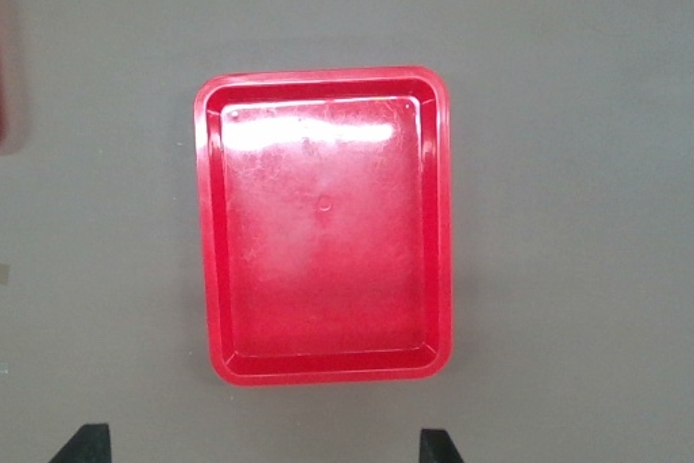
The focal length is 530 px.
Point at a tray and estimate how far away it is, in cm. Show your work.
Pixel: (323, 164)
Opposite edges: (319, 71), (332, 380)
Span in the image = √((332 - 319)² + (380 - 71)²) = 309 px
Physical span ≈ 32.8 cm
Depth = focal length × physical span / span in the image = 530 × 32.8 / 309 = 56.3 cm
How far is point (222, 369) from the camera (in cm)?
57.0
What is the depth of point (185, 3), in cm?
55.3
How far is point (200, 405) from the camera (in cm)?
60.8
